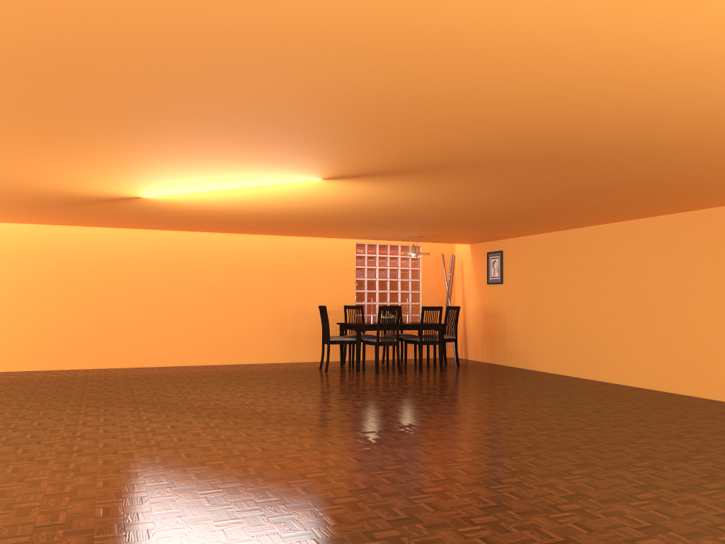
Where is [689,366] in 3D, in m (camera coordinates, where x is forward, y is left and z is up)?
(5.82, -3.04, -0.88)

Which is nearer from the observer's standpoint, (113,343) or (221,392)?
(221,392)

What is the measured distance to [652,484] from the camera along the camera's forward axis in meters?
2.96

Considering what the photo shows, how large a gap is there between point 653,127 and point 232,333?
639 centimetres

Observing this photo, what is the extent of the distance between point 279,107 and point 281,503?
1716 mm

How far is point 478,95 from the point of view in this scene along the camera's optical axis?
2612 mm

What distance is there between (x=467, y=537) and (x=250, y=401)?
335 cm

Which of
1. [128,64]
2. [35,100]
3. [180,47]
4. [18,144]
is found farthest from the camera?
[18,144]

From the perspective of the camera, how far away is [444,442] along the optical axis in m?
3.83

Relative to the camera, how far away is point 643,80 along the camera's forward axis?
2.42m

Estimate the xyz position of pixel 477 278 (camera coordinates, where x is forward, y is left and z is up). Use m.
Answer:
(9.17, -1.68, -0.10)

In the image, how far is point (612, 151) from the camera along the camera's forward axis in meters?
3.58

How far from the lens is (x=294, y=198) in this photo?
208 inches

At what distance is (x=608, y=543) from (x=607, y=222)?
5.05 m

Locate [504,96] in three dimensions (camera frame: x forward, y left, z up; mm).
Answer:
(2629, -594, 734)

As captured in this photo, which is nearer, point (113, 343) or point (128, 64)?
point (128, 64)

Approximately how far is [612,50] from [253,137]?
184cm

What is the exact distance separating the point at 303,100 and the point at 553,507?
6.62 feet

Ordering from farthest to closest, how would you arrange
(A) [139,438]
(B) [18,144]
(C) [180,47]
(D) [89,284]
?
(D) [89,284], (A) [139,438], (B) [18,144], (C) [180,47]

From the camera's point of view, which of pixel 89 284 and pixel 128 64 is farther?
pixel 89 284

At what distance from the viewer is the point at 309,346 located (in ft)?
28.9

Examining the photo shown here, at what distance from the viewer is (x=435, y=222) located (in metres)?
6.82

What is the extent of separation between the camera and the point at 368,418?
4.60 m
